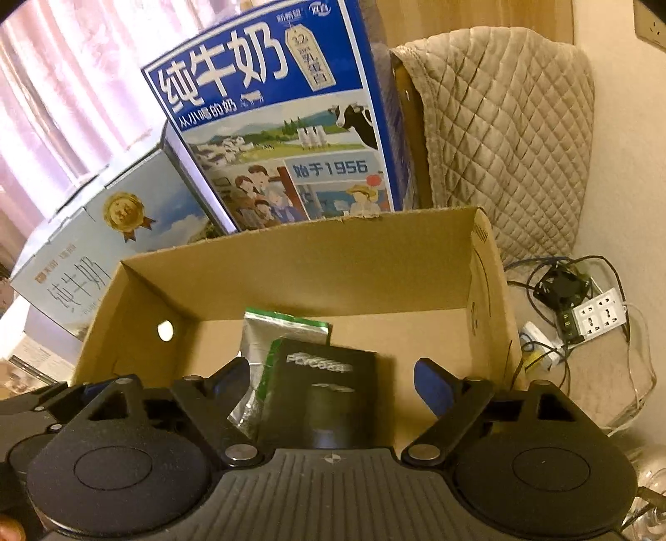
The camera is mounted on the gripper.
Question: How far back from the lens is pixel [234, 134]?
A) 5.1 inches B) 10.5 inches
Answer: B

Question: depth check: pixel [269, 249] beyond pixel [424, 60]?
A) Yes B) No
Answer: B

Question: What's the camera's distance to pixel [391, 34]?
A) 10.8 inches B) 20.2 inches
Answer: A

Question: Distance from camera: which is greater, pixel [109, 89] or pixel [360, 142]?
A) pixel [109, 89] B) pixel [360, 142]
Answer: A

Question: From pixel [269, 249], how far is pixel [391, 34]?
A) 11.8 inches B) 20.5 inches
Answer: A

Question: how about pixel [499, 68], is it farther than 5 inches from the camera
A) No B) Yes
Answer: B

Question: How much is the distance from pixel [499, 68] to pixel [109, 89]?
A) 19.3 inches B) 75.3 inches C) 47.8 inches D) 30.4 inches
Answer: C

